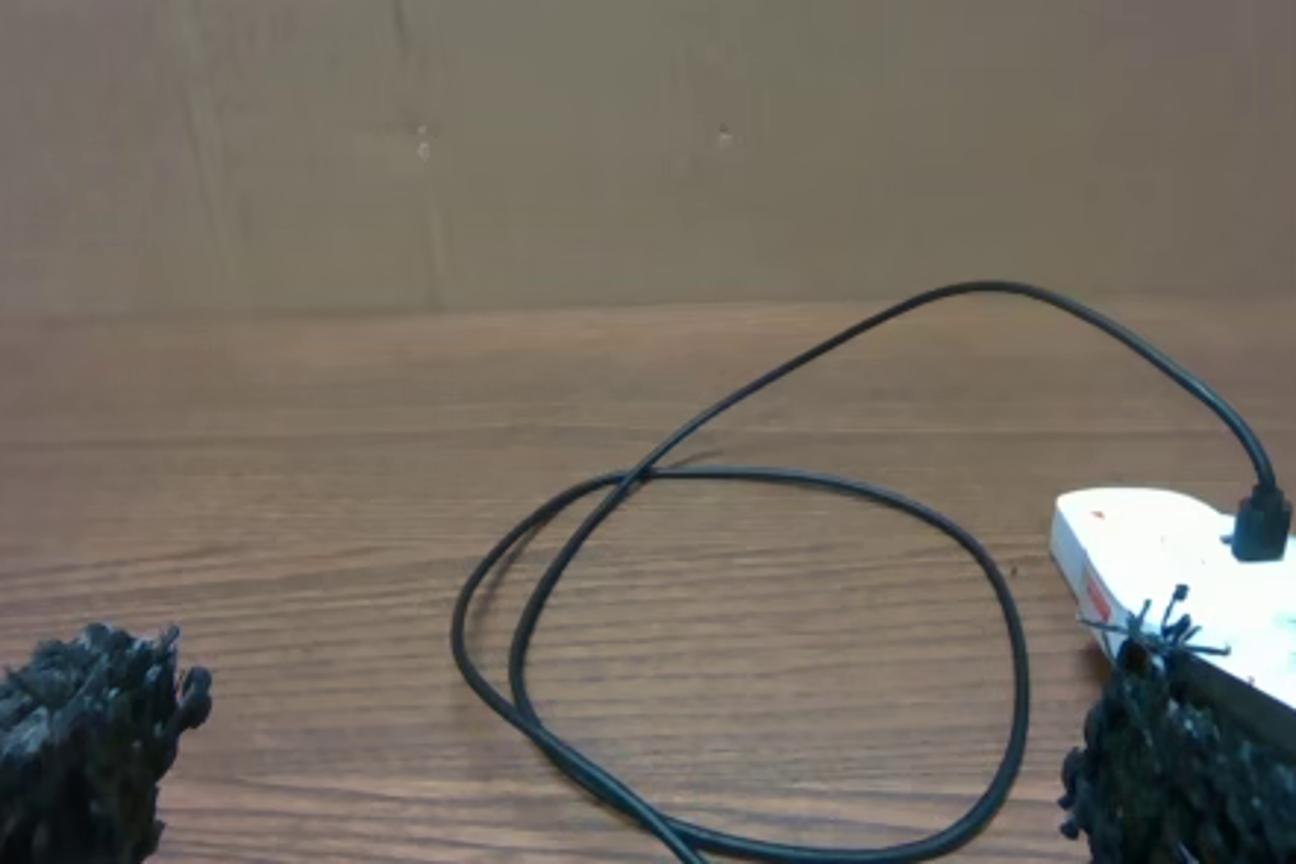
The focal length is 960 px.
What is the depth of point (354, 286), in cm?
65.6
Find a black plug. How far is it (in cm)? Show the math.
Pixel: (1262, 524)
Edge pixels: (1260, 483), (1260, 559)
Apparent size = 559 − 483 = 76 px
Actual size ≈ 2.3 cm
Distance = focal length × actual size / apparent size = 960 × 2.3 / 76 = 29.1 cm
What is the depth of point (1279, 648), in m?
0.260
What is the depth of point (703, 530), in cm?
41.6
